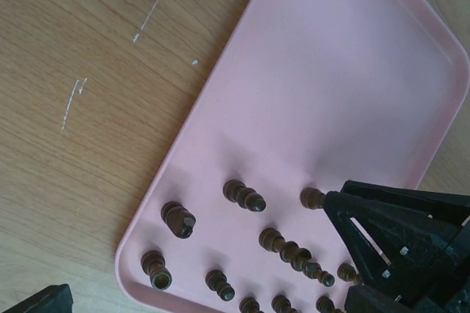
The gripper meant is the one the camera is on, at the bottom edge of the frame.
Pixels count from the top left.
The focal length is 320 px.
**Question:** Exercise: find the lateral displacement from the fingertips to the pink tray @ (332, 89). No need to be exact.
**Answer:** It's 4 inches to the right.

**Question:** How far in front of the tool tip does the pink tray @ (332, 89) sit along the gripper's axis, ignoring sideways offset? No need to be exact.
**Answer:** 7 inches along the approach axis.

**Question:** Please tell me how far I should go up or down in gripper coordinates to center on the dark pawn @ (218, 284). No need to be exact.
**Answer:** The gripper should go 4 inches down.

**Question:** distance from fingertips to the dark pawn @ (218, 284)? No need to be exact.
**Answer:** About 6 inches straight-line.

